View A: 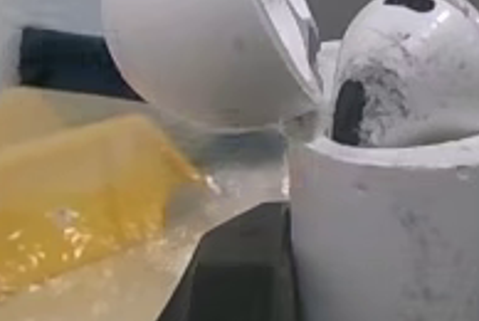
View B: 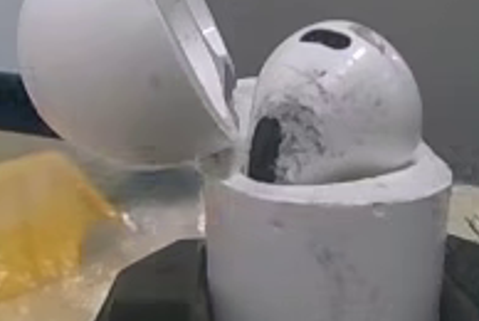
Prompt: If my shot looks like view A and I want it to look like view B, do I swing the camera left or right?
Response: right

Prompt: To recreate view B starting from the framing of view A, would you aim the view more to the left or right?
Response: right

